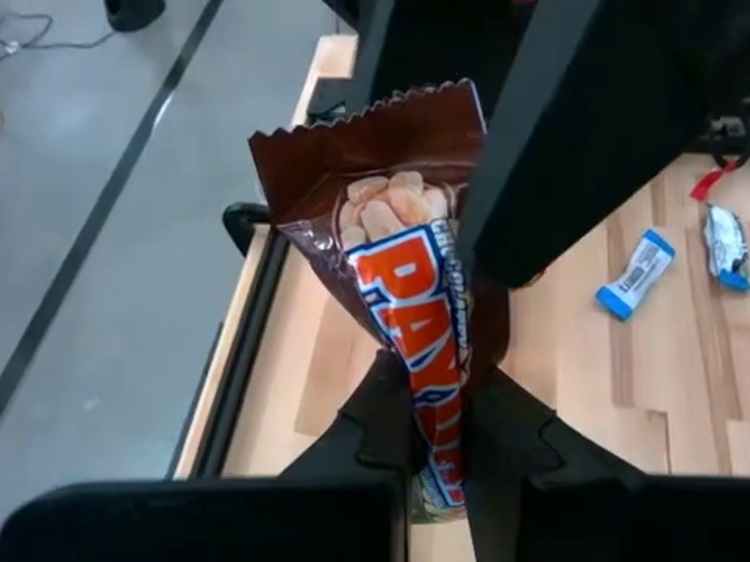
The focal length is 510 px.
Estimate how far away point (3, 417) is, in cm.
140.3
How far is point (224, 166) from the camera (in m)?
1.74
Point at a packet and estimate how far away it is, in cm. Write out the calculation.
Pixel: (363, 177)
Endpoints: (361, 115), (462, 471)
Size in pixels = √((462 - 361)² + (471 - 115)²) = 370 px
True size ≈ 6.4 cm
Depth = focal length · true size / size in pixels = 510 · 6.4 / 370 = 8.8 cm
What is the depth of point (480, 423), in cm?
7.3
